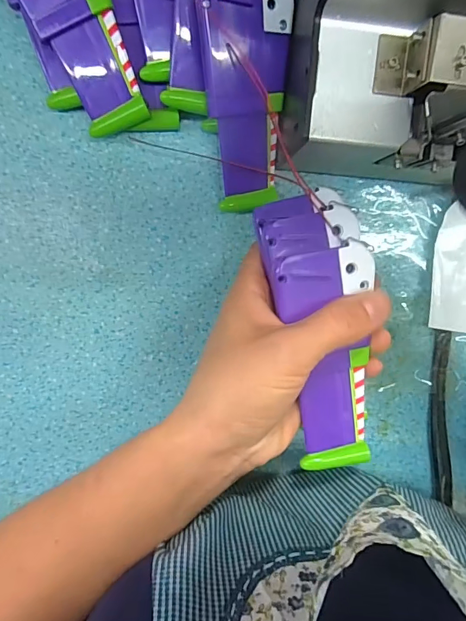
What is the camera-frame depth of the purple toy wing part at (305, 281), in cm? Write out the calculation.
Edge pixels: (305, 196), (356, 463)
True size across the line of sight ≈ 14.6 cm
Apparent size = √((356 - 305)² + (463 - 196)²) = 272 px
Focal length ≈ 420 px
Depth = focal length · true size / apparent size = 420 · 14.6 / 272 = 22.5 cm
